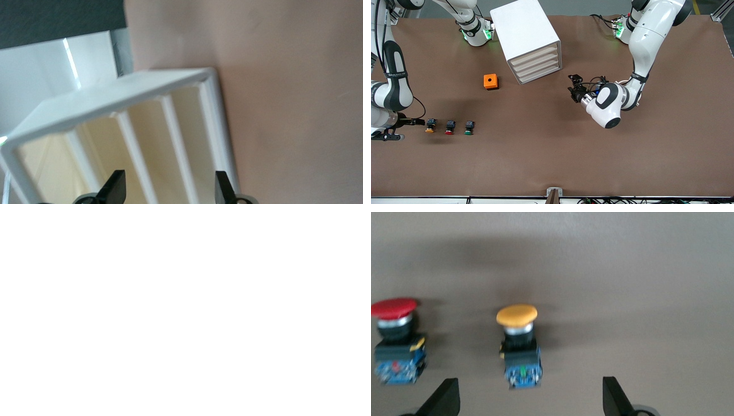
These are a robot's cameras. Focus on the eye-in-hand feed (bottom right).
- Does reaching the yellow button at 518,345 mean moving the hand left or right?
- left
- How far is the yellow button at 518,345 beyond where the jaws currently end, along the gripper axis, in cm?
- Roughly 7.6 centimeters ahead of the tips.
